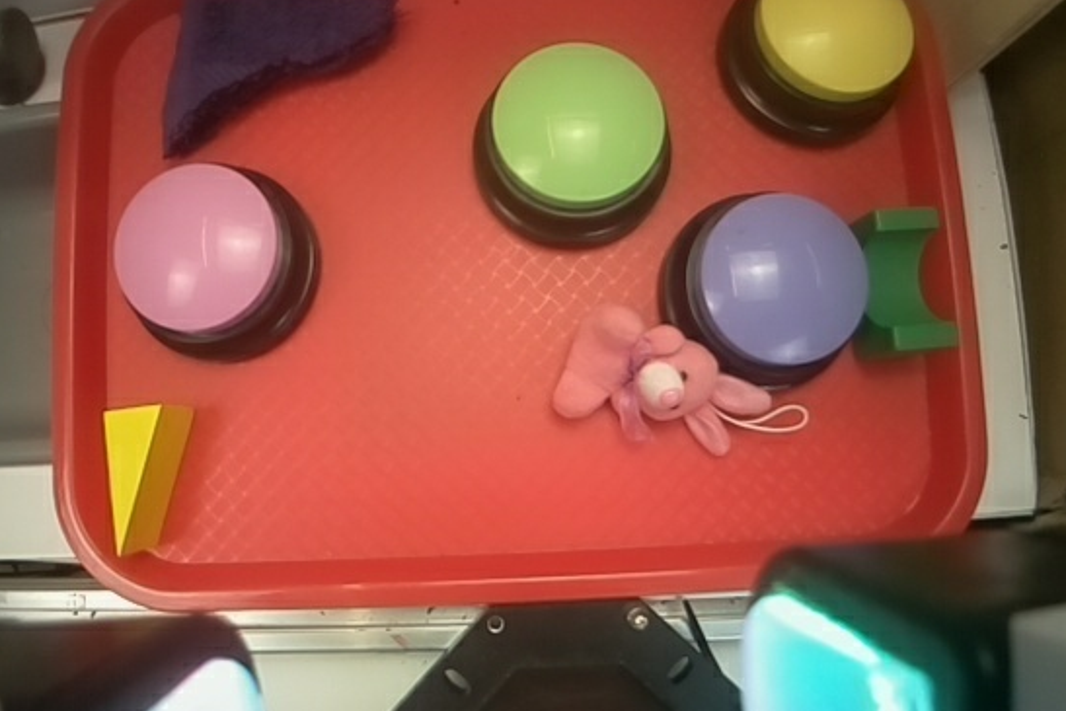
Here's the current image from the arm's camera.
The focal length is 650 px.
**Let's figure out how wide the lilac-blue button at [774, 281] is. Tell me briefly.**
Around 79 mm across.

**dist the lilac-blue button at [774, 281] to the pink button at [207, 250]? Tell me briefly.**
Looks like 230 mm.

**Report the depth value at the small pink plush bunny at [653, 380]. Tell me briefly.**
Approximately 254 mm.

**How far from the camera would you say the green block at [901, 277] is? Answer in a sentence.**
Its depth is about 270 mm.

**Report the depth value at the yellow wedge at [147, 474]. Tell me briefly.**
261 mm from the camera.

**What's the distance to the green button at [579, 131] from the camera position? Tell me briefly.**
About 259 mm.

